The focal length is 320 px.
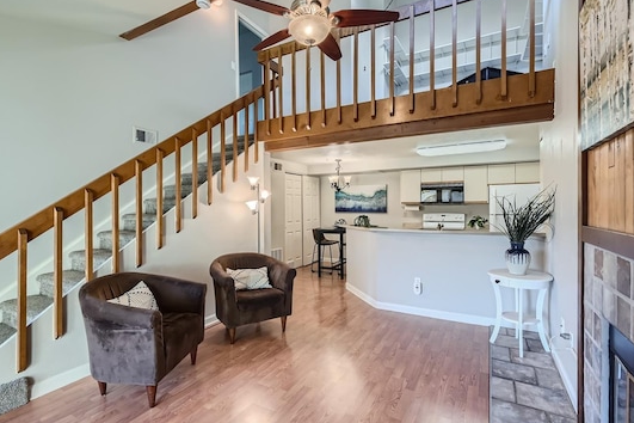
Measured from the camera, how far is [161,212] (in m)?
3.17

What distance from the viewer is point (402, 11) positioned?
3.23 meters

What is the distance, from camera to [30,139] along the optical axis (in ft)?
9.77

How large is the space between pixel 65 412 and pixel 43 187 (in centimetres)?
206

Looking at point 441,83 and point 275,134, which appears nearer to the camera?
point 275,134

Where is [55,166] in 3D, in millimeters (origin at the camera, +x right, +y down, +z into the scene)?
(-2604, -451, 3179)

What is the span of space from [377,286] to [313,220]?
10.8ft

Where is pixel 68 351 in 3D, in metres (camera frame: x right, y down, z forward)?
(-1.92, 1.08, 2.52)

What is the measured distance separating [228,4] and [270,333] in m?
5.15

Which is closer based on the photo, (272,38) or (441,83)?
(272,38)

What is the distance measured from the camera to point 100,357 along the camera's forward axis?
2.29 m

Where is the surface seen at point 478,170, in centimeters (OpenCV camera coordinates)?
(280, -72, 558)

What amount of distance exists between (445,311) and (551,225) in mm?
1496

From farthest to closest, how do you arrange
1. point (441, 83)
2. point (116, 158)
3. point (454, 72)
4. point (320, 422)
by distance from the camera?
point (441, 83) → point (116, 158) → point (454, 72) → point (320, 422)

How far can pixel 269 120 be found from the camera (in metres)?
4.33

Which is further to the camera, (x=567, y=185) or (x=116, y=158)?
(x=116, y=158)

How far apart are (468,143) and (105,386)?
4.70 meters

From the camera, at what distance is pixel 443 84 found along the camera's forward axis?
20.8 feet

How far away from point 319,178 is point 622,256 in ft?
20.8

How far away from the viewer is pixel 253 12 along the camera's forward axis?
5.85 meters

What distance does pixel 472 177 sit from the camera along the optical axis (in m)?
5.63

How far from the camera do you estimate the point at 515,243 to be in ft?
9.66

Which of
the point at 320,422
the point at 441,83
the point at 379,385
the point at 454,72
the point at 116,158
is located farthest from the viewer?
the point at 441,83
